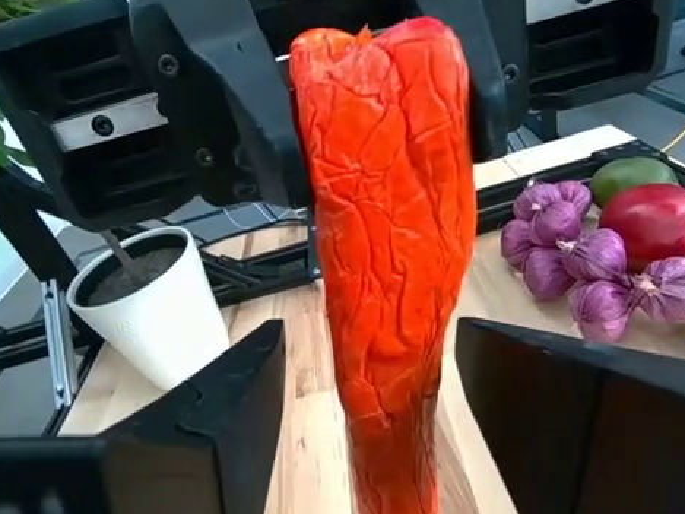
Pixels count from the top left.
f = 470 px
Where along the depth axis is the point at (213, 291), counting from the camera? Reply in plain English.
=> Roughly 60.4 centimetres.
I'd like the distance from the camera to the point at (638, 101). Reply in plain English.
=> Depth: 271.9 centimetres.
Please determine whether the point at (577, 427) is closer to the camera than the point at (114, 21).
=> Yes.
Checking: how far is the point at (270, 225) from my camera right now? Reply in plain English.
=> The camera is 75.5 centimetres from the point at (270, 225).
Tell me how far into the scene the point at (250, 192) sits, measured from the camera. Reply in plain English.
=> It's roughly 13.1 centimetres from the lens.
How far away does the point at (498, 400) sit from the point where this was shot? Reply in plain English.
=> 8.6 centimetres, roughly.
